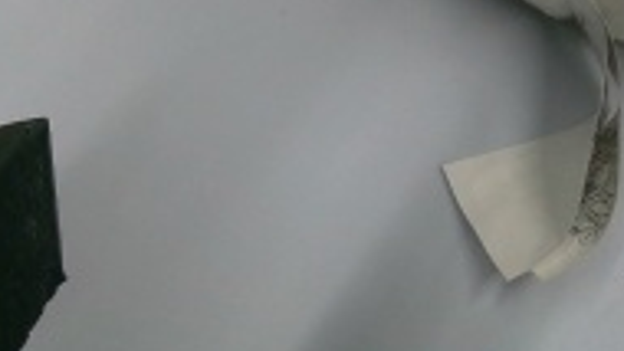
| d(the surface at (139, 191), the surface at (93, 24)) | 5.2 cm. |
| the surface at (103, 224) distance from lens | 17.5 cm. |
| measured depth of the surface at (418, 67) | 20.0 cm. |
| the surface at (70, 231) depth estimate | 17.4 cm. |
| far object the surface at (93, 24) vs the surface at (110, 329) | The surface at (93, 24). |
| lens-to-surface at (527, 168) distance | 19.2 cm. |
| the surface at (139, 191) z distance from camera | 17.9 cm. |
